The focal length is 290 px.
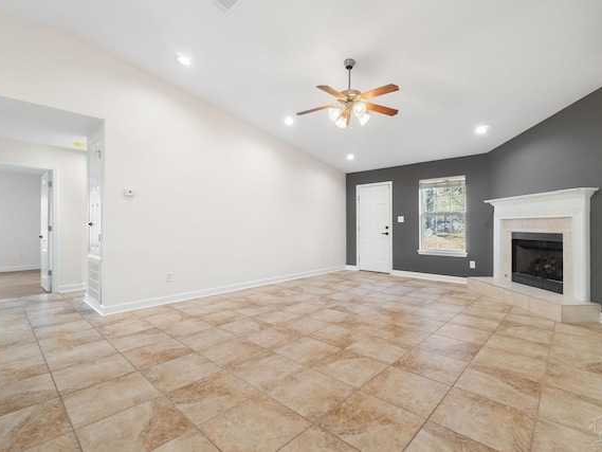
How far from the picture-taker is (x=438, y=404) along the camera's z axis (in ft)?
5.98

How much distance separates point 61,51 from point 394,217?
20.5 feet

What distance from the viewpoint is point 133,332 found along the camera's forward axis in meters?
3.19

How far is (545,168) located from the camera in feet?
13.2

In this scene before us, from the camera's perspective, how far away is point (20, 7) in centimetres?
309

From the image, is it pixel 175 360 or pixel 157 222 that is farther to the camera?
pixel 157 222

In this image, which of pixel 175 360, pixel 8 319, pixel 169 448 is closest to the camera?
pixel 169 448

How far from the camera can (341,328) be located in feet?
10.6

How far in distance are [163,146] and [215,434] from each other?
390 cm

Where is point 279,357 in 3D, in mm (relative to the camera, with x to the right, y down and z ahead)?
(-183, 1160, 2542)

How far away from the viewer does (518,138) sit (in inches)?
180

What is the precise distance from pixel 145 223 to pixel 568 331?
5354 millimetres

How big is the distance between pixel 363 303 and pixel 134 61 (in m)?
4.64

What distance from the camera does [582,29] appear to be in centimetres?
245

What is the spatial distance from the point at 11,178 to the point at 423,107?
9951 millimetres

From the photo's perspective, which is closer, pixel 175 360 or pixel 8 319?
pixel 175 360

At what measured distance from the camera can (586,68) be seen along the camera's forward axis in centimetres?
290

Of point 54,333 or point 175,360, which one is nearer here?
point 175,360

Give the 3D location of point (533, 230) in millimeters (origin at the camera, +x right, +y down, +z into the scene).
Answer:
(3506, 64, 4199)

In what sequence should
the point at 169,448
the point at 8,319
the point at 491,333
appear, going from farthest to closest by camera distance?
1. the point at 8,319
2. the point at 491,333
3. the point at 169,448

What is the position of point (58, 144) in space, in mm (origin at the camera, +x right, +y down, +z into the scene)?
(-4098, -1381, 5002)

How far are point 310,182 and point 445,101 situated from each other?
3.38 m

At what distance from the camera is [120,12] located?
315 cm
